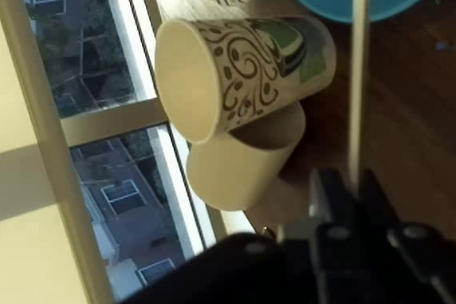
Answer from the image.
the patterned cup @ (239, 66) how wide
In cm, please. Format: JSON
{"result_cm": 6.9}

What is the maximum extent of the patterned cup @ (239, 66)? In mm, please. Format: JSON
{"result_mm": 127}

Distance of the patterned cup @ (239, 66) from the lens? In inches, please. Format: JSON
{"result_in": 14.6}

